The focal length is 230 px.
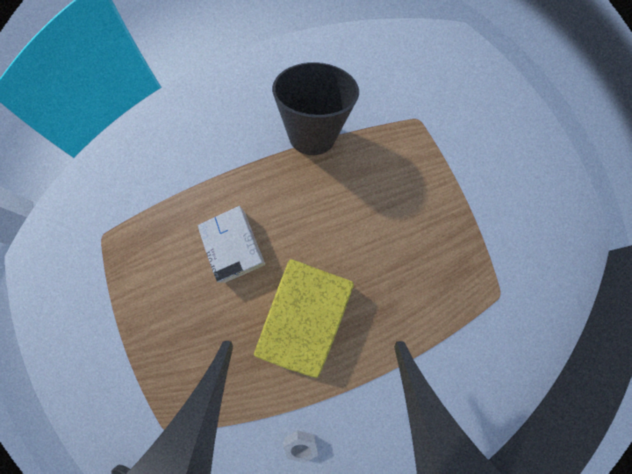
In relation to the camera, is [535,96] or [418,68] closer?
[418,68]

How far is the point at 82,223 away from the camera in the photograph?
0.833 ft

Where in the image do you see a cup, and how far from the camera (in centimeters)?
[314,98], 26.5 centimeters

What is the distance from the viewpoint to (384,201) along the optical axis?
0.929 ft

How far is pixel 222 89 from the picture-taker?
313 millimetres

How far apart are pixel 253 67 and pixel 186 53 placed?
64.48 inches

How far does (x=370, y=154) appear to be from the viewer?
296mm

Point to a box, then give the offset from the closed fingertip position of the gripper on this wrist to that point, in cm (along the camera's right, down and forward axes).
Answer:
[231, 245], offset (-8.8, -4.5, 13.1)

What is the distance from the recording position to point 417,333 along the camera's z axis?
25.2cm

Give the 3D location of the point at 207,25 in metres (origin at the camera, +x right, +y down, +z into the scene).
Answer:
(-0.939, -1.829, 1.280)

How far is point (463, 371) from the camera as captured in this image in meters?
0.244

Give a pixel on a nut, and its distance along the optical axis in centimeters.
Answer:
(300, 452), 20.6 centimeters

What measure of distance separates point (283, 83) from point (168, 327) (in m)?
0.319

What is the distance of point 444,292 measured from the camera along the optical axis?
0.264 metres

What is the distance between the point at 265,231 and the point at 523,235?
0.417 m

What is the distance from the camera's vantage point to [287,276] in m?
0.226

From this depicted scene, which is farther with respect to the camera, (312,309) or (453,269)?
(453,269)

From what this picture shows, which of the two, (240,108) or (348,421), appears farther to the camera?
(240,108)

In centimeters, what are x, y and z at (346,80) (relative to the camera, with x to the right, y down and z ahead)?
(3.4, -17.6, 22.0)

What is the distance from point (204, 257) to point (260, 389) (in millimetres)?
171

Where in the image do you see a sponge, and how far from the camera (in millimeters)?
[304, 319], 218 millimeters
